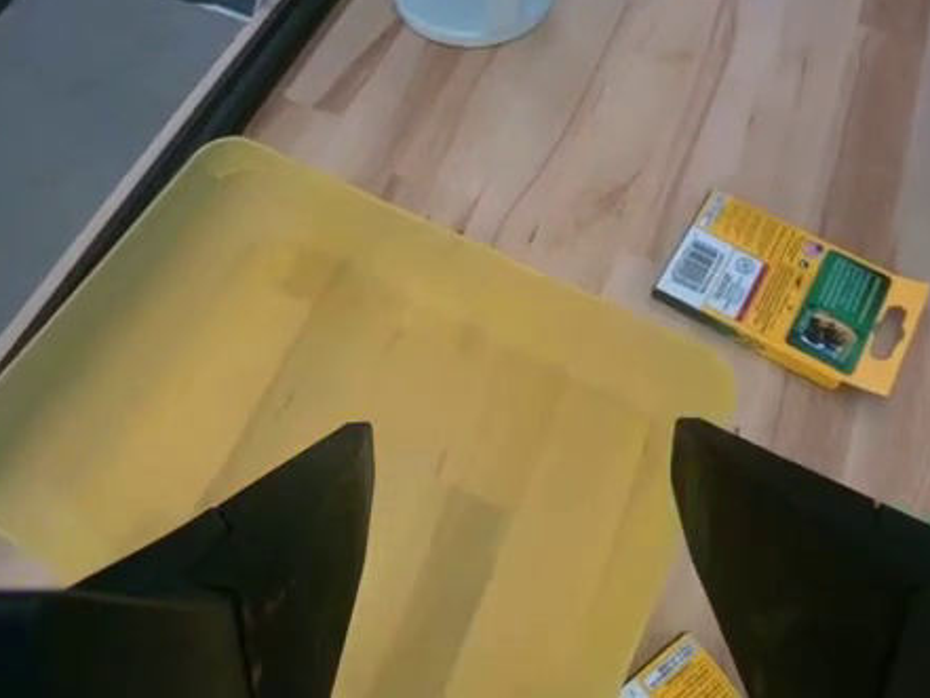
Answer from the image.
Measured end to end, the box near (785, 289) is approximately twelve centimetres.
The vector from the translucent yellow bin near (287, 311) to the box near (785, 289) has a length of twenty-five centimetres.
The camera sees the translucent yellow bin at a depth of thirty-five centimetres.
